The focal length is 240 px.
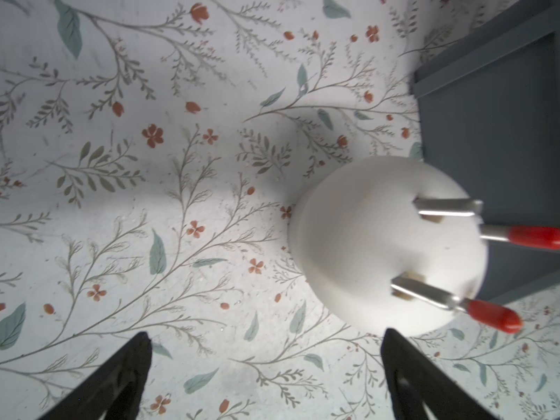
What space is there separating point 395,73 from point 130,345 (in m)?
0.31

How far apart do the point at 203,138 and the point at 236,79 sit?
59 mm

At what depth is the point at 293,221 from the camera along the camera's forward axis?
21.9cm

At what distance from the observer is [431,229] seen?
128 millimetres

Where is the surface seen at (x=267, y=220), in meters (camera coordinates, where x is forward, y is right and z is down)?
(0.221, -0.013, 0.009)

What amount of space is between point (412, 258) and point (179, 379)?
205 millimetres

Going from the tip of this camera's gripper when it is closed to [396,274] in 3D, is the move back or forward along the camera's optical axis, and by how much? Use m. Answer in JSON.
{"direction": "forward", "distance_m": 0.033}

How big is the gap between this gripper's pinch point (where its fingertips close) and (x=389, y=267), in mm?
75

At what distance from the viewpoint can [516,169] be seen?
0.654 ft

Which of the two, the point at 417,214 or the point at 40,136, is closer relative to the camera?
the point at 417,214

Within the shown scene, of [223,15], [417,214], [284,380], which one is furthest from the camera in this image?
[284,380]

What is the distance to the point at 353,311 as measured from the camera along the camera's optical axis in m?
0.14

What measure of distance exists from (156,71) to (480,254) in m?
0.25

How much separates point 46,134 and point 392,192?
243 mm

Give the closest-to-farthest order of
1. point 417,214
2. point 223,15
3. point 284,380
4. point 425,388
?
point 425,388, point 417,214, point 223,15, point 284,380

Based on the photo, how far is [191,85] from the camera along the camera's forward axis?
19.7 cm

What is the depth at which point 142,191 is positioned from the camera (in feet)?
0.61

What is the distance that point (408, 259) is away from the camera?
0.13 metres

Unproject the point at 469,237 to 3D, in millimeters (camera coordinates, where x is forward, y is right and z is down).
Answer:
(132, 99, 14)

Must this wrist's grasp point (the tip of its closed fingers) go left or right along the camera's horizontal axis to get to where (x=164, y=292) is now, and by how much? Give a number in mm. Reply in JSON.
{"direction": "left", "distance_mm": 91}

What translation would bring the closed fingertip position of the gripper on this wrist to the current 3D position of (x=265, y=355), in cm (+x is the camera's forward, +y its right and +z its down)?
(12.8, -0.7, 7.9)

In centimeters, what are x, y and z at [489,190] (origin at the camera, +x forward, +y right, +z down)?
(21.9, 18.1, -1.6)

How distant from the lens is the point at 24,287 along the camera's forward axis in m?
0.16

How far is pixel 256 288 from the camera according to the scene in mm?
219

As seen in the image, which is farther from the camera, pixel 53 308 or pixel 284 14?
pixel 284 14

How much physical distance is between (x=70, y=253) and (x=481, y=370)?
1.518ft

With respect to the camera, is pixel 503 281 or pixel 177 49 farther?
pixel 503 281
